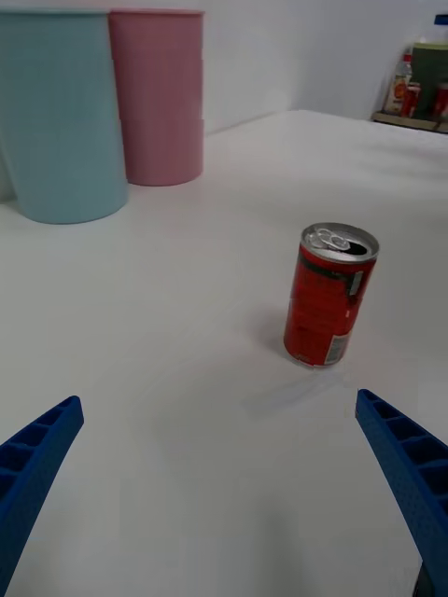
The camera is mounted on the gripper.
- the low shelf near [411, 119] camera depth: 149.2 centimetres
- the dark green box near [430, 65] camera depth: 147.2 centimetres
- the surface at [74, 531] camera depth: 19.8 centimetres
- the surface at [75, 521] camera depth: 20.1 centimetres
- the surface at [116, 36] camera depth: 45.7 centimetres
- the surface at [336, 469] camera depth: 22.6 centimetres
